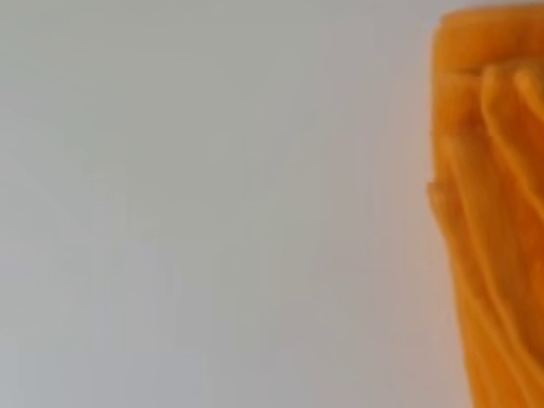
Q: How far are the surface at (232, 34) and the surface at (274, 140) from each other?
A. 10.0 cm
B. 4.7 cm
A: B.
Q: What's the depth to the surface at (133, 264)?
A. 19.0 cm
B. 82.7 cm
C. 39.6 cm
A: C.
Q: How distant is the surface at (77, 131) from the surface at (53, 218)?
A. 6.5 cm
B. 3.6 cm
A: B.
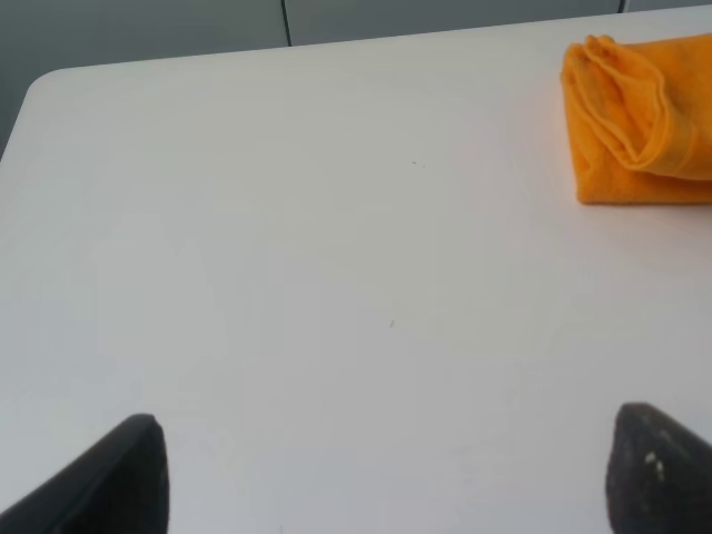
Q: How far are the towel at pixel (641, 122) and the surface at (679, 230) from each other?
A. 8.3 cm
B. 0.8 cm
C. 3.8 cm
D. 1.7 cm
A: A.
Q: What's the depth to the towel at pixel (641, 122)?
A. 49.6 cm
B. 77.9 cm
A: A.
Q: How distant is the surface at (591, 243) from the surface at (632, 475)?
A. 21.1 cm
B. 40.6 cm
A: B.
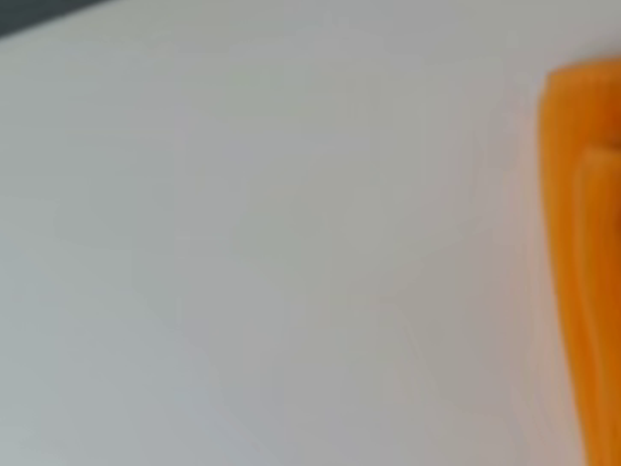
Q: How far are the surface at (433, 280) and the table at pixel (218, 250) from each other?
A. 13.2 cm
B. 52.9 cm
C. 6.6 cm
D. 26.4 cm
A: C.
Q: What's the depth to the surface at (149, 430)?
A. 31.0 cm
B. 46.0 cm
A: A.
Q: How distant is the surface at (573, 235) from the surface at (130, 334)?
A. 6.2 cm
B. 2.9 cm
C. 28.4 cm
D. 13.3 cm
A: D.
